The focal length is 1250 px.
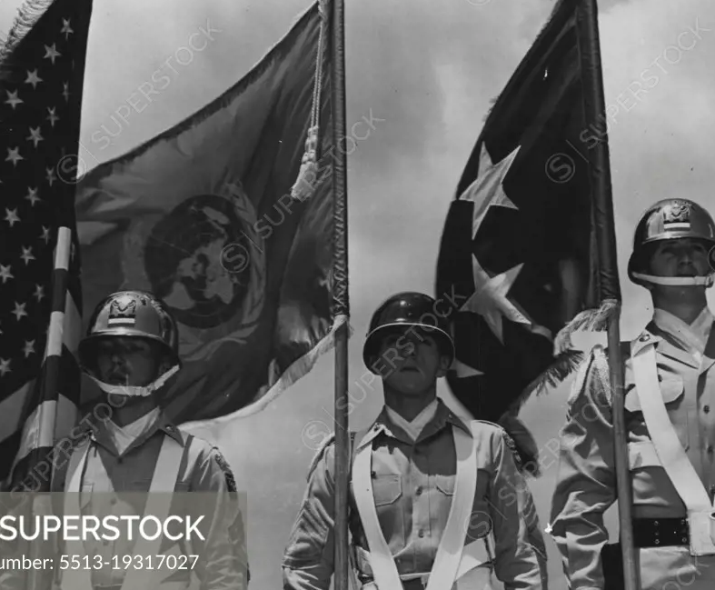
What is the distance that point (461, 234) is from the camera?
7.00 meters

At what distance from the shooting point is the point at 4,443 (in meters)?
6.76

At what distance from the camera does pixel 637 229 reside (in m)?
6.36

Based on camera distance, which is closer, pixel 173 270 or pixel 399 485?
pixel 399 485

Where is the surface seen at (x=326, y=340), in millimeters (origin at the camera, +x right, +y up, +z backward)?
(-168, -247, -6780)

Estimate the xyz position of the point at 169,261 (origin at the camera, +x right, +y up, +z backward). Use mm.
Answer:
(-1070, 191, -7109)

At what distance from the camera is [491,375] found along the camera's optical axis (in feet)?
22.2

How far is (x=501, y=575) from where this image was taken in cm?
589

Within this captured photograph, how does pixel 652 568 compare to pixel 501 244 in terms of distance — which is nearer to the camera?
pixel 652 568

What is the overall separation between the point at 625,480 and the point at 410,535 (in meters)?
1.04

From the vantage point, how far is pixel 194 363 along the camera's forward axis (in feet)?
22.9

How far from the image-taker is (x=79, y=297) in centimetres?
709

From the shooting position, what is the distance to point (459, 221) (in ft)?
23.1

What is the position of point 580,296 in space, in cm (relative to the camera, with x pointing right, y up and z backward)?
(119, -1, -661)

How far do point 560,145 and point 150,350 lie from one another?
2.50 metres

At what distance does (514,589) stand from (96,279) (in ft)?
9.88

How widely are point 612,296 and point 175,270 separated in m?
2.46

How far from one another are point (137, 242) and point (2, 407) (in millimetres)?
1187

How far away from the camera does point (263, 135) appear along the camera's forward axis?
23.8 feet

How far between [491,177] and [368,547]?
2.26 m
